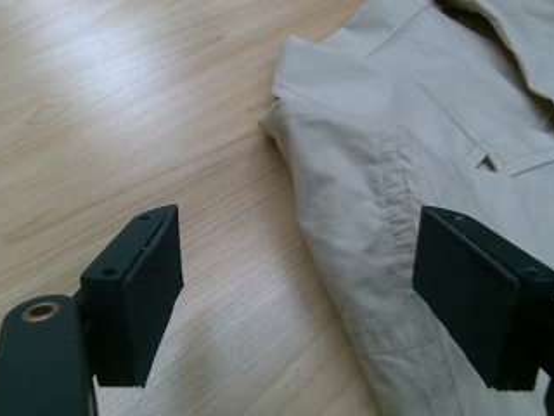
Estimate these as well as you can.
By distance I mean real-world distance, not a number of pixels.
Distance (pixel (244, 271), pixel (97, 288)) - 7.4 cm
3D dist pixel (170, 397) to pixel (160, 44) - 17.9 cm
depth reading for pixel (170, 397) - 11.2 cm
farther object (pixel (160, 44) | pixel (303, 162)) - Pixel (160, 44)
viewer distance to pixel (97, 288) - 6.5 cm
